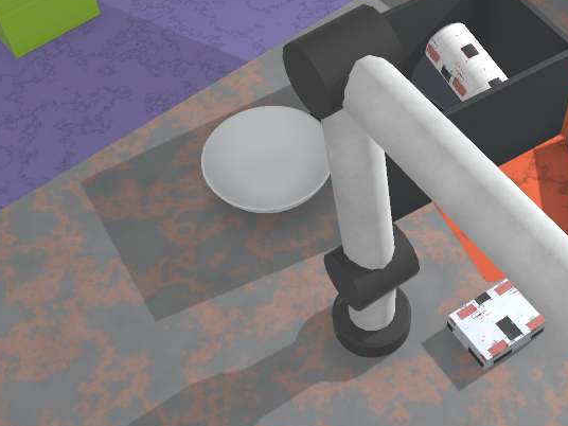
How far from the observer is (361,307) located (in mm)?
958

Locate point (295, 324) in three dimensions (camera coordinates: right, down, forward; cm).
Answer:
(1.4, 14.1, 110.6)

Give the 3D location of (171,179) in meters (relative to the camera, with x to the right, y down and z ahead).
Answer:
(-0.161, -0.048, 1.258)

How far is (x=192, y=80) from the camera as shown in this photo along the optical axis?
2.50 meters

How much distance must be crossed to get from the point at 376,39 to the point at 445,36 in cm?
46.0

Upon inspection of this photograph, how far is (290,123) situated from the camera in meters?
1.26

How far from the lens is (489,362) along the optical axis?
1036 millimetres

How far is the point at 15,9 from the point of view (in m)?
2.49

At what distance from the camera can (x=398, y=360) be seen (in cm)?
106.5

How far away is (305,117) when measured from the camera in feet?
4.06

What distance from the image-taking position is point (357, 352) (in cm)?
106.4

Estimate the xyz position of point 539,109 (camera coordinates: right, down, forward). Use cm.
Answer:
(34.5, -13.9, 116.6)

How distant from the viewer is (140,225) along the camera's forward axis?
121.6cm
